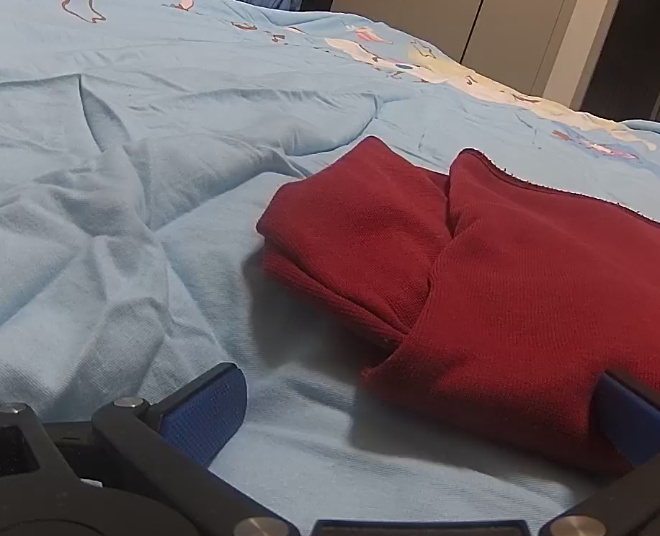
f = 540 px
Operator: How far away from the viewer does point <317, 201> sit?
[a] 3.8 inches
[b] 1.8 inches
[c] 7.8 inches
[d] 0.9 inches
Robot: [c] 7.8 inches
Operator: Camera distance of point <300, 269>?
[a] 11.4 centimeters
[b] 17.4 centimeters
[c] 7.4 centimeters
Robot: [b] 17.4 centimeters
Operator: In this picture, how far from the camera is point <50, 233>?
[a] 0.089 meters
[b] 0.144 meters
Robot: [b] 0.144 meters
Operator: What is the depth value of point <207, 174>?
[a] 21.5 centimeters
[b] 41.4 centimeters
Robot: [a] 21.5 centimeters
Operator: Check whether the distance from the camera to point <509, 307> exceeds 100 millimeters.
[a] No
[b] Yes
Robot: [b] Yes
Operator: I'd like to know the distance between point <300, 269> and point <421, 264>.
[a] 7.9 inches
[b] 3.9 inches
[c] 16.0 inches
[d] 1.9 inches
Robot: [d] 1.9 inches
